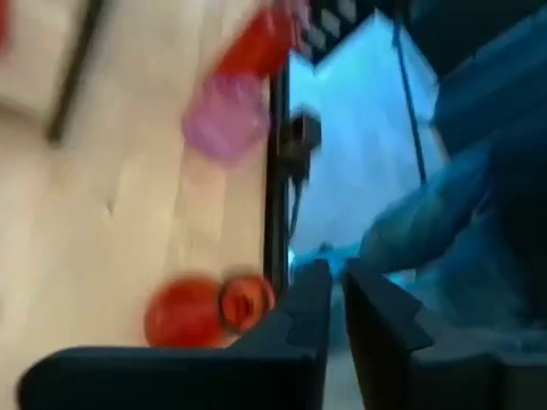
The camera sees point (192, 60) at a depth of 0.404 m.
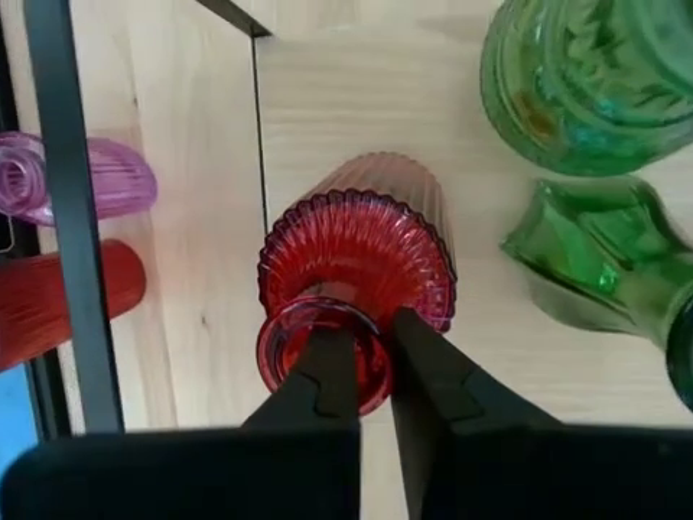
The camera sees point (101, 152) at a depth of 0.261 m.
